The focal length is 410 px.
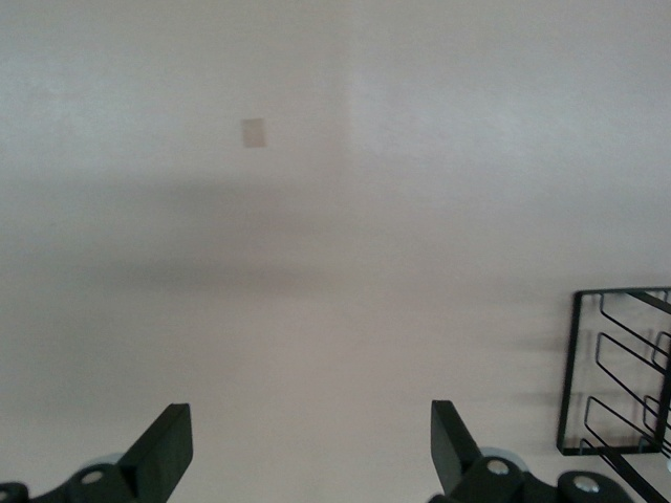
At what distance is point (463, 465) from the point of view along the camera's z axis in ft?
0.37

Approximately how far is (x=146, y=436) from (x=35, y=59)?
18.27 inches

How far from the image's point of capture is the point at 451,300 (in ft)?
1.59

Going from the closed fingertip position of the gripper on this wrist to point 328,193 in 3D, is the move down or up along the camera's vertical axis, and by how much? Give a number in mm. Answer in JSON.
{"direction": "up", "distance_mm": 132}

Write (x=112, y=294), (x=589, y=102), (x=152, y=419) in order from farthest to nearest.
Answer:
(x=152, y=419) > (x=112, y=294) > (x=589, y=102)

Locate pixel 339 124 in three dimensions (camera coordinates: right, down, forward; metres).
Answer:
(0.000, -0.141, 0.434)

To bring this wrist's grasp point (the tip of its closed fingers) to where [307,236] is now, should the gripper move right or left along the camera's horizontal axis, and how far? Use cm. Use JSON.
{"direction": "left", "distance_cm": 2.5}

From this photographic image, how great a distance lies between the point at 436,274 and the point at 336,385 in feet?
0.62

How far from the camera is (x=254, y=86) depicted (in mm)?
424

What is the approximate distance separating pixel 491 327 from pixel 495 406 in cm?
11.2

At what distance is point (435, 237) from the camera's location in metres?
0.47

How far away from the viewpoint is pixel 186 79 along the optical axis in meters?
0.42

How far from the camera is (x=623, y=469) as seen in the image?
501 millimetres

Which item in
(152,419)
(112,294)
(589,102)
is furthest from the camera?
(152,419)

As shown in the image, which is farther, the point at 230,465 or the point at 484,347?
the point at 230,465

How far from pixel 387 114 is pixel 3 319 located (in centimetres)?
51.3

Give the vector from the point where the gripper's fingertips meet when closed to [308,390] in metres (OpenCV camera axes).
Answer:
(-0.028, 0.108, 0.351)

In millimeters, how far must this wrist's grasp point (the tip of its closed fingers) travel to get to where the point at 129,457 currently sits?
70

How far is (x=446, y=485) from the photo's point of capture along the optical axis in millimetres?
127

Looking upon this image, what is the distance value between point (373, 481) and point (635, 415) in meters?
0.36

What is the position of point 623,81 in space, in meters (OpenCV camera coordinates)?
(0.301, -0.185, 0.426)

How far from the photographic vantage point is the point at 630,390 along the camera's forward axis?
0.52 meters

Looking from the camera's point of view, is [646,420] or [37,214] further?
[646,420]

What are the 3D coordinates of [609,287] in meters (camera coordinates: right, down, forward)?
(0.325, 0.038, 0.483)

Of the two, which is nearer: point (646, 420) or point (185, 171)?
point (185, 171)

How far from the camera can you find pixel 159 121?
43.2cm

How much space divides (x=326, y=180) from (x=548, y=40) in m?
0.27
